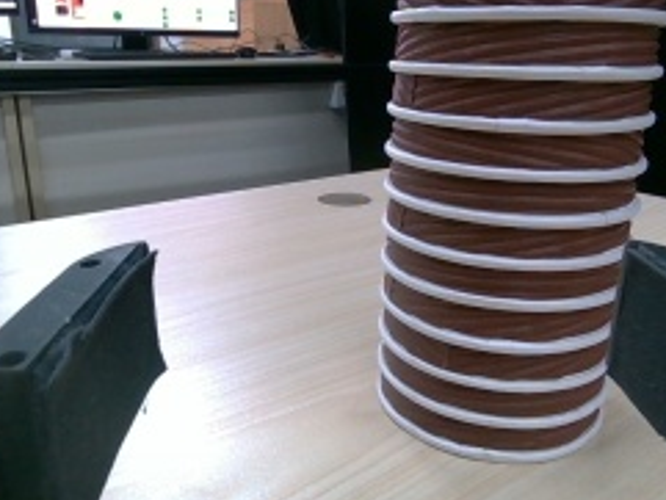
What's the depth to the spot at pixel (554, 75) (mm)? ~164 mm
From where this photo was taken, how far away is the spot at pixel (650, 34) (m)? ~0.173 m
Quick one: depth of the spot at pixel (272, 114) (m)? ~1.617 m
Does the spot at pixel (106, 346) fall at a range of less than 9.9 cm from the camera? yes
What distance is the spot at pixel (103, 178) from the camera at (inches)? ~56.1 in
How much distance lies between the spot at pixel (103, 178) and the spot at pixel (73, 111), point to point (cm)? ~16.8 cm
